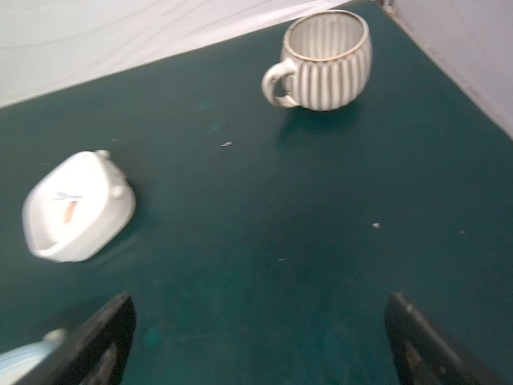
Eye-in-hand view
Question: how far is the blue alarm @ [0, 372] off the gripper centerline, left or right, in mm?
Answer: left by 194 mm

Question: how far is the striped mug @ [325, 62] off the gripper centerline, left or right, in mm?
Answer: right by 75 mm

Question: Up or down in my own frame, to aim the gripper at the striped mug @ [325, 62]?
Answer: up

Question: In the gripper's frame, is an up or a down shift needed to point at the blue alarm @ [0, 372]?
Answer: down

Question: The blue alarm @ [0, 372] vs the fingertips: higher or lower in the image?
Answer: lower

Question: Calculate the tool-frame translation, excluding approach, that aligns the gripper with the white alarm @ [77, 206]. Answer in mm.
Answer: left by 189 mm, down by 72 mm

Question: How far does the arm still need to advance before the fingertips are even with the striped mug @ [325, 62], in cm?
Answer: 22.9 cm

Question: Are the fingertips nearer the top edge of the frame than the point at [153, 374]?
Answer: yes

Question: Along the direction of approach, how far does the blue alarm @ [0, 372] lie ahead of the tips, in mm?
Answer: 45 mm

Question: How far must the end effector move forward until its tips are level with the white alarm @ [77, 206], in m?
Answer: 0.162 m

